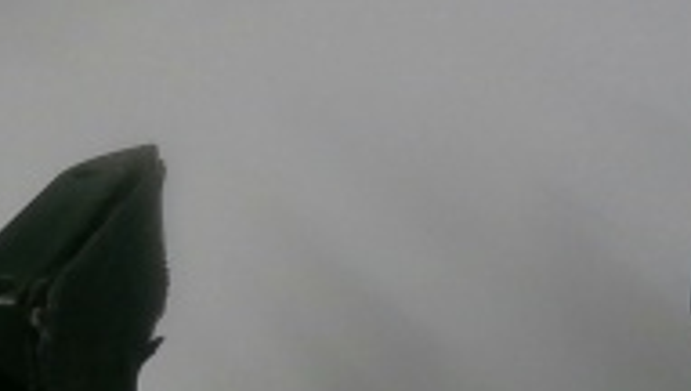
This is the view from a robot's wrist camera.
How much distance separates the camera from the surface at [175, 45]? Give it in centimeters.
That's 25.2 centimeters.
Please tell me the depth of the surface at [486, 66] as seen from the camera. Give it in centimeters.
Roughly 22.8 centimeters from the viewpoint.
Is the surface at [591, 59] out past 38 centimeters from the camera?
No.
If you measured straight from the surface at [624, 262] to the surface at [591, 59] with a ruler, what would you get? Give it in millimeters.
Roughly 66 millimeters in a straight line.
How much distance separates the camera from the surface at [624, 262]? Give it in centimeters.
The depth is 18.8 centimeters.
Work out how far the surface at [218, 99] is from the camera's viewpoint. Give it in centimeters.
23.6 centimeters or so.
